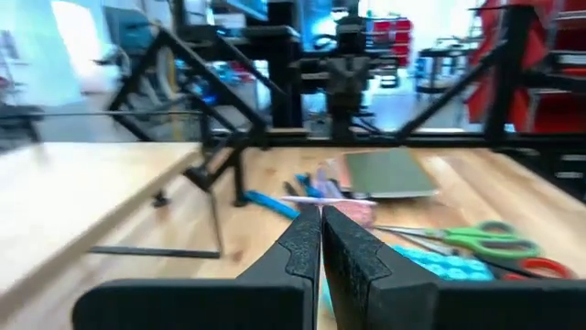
<question>Compute the depth of the spot at (513, 169) in camera coordinates. Roughly is fine. Don't use digits.</question>
<answer>fifty-six centimetres</answer>
<question>How far does the camera sit from the spot at (244, 261)? Roughly is fine. Don't use digits.</question>
<answer>thirty-five centimetres</answer>
<question>Which is at a greater distance from the camera, the spot at (42, 61) or the spot at (176, 47)?</question>
<answer>the spot at (42, 61)</answer>
